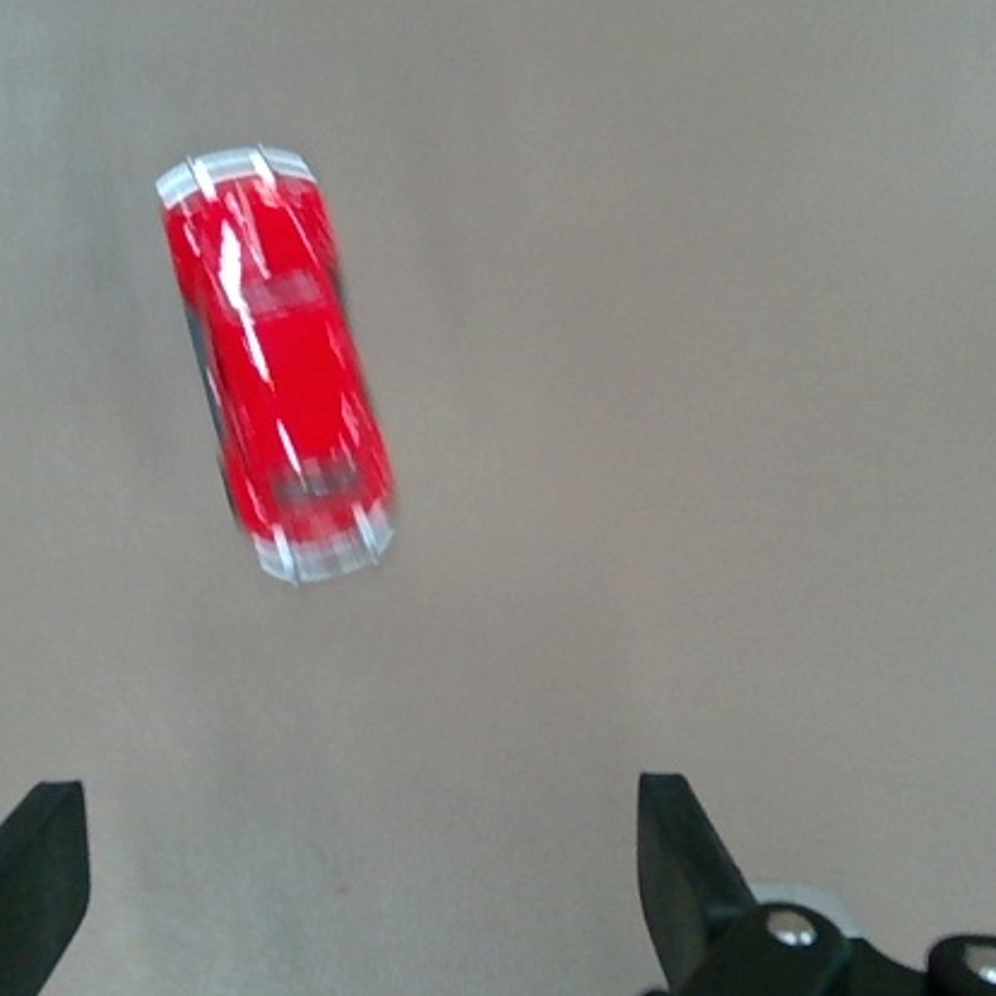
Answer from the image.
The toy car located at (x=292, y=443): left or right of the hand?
left

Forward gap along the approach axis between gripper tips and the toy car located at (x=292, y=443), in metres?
about 0.061 m

